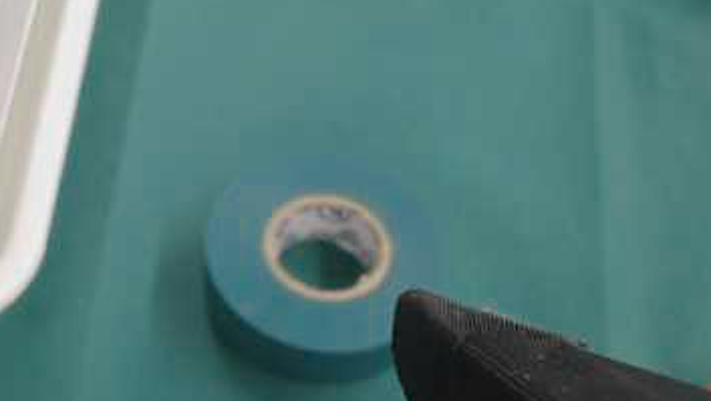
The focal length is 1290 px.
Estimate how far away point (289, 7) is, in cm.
46.0
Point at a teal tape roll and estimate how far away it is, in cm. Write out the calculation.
Location: (303, 331)
Opposite edges: (206, 269), (434, 269)
Span in pixels = 434 - 206 = 228 px
True span ~ 6.6 cm
Depth = focal length * true span / span in pixels = 1290 * 6.6 / 228 = 37.3 cm
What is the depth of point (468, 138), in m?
0.427
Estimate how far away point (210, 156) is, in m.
0.417
